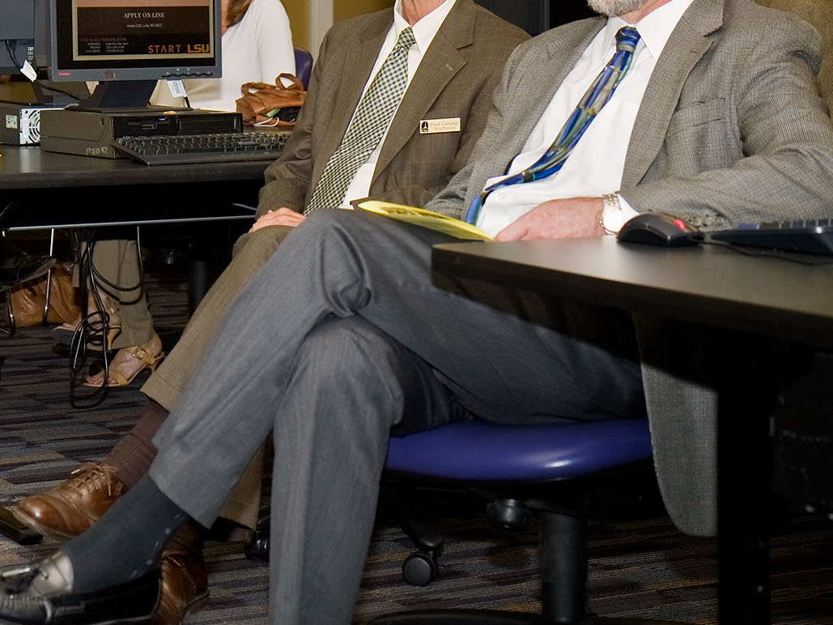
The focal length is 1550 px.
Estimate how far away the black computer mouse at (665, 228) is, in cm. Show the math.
Edge pixels: (620, 229), (704, 238)
Actual size ≈ 8.7 cm
Size in the image = √((704 − 620)² + (238 − 229)²) = 84 px
Distance from the camera = focal length × actual size ÷ size in the image = 1550 × 8.7 ÷ 84 = 160.5 cm
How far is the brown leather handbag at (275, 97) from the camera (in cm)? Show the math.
Edge pixels: (235, 100), (304, 100)
Actual size ≈ 16.4 cm
Size in the image = 304 − 235 = 69 px
Distance from the camera = focal length × actual size ÷ size in the image = 1550 × 16.4 ÷ 69 = 368.4 cm
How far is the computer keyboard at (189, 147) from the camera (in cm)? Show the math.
Edge pixels: (112, 146), (287, 139)
Actual size ≈ 34.9 cm
Size in the image = √((287 − 112)² + (146 − 139)²) = 175 px
Distance from the camera = focal length × actual size ÷ size in the image = 1550 × 34.9 ÷ 175 = 309.1 cm
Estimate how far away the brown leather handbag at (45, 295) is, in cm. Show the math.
Edge pixels: (9, 306), (80, 306)
Actual size ≈ 23.0 cm
Size in the image = 80 − 9 = 71 px
Distance from the camera = focal length × actual size ÷ size in the image = 1550 × 23.0 ÷ 71 = 502.1 cm
